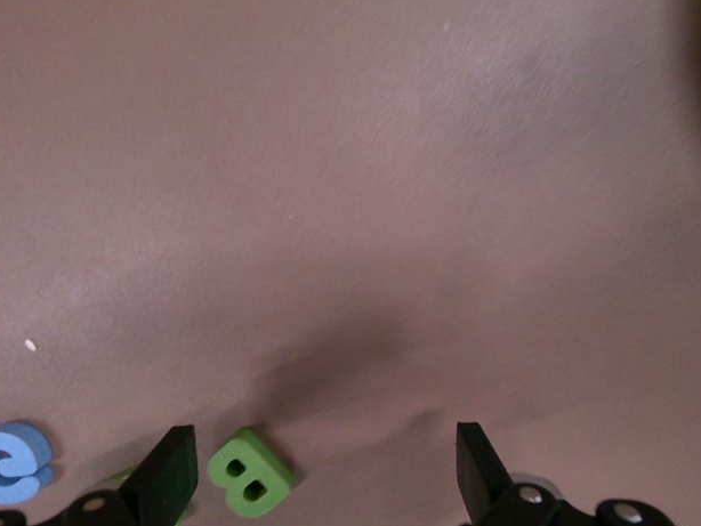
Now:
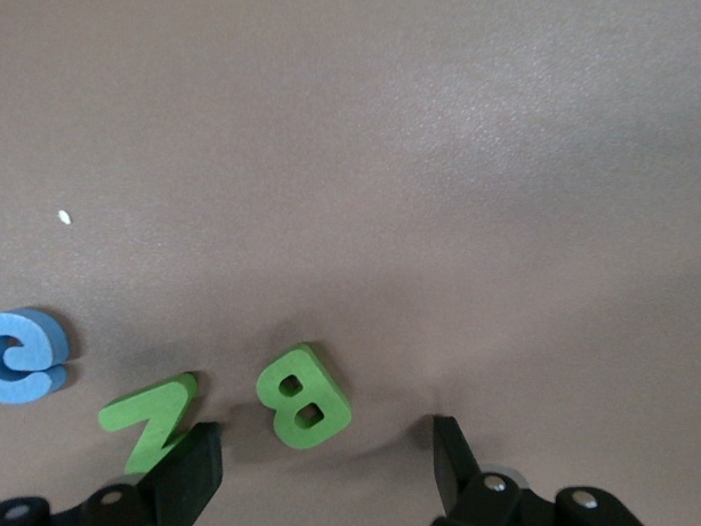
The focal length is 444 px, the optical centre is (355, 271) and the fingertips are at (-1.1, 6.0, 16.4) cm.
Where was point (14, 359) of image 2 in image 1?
[6, 469]
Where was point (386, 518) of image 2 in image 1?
out of view
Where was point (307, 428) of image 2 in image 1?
[255, 500]
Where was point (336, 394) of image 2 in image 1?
[275, 471]
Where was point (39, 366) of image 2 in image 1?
[27, 472]
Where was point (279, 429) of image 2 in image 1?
[231, 503]
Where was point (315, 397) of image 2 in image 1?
[257, 475]
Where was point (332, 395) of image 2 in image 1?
[272, 473]
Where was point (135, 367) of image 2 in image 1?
[110, 459]
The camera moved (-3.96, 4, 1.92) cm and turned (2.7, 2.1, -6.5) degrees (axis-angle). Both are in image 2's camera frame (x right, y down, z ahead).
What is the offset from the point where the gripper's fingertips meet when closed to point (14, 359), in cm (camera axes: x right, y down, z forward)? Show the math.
Same point in image 1: (6, 469)
Lens distortion: small
Without the rotation = (6, 469) rotated by (-2.7, -2.1, 6.5) degrees = (-52, 457)
Parallax in y = 457 - 359 = 98 px
Pixels from centre = 457 - 271 = 186 px
Depth = (focal length * move down - pixels from centre * move ahead) / parallax = (444 * 4 - 186 * 1.92) / 98 = (1776 - 357.12) / 98 = 1418.88 / 98 = 14.5 cm
Right of the camera ≈ -11.3 cm
Down from the camera ≈ 2.9 cm
Offset = (right, down, depth) - fingertips = (-11.3, 2.9, 14.5) - (-1.1, 6.0, 16.4) = (-10.2, -3.1, -1.9) cm
Would closing now pinch that exact spot? no
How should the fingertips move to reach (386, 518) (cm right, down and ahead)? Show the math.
Same point in image 1: out of view, so can't triangulate
Estimated depth ≈ 15.6 cm
Right of the camera = (x - centre x) * depth / focal length = (386 - 355) * 15.6 / 444 = 1.1 cm
Down from the camera = (y - centre y) * depth / focal length = (518 - 271) * 15.6 / 444 = 8.7 cm
Offset = (right, down, depth) - fingertips = (1.1, 8.7, 15.6) - (-1.1, 6.0, 16.4) = (2.2, 2.7, -0.8) cm
Would closing now pinch that exact spot? no
